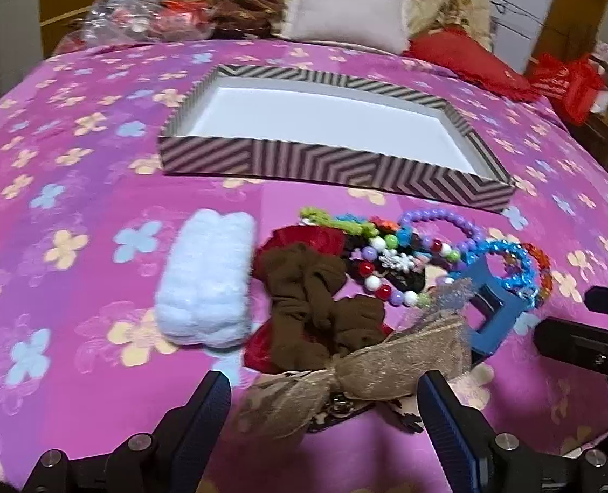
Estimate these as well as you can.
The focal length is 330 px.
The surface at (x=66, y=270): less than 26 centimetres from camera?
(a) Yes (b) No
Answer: (a) Yes
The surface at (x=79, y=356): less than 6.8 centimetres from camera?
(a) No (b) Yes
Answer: (a) No
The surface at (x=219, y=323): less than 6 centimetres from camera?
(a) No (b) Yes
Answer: (a) No
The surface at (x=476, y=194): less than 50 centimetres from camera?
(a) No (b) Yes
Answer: (b) Yes
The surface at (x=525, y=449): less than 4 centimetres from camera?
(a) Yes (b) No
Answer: (b) No
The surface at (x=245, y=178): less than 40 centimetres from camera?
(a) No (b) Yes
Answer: (b) Yes
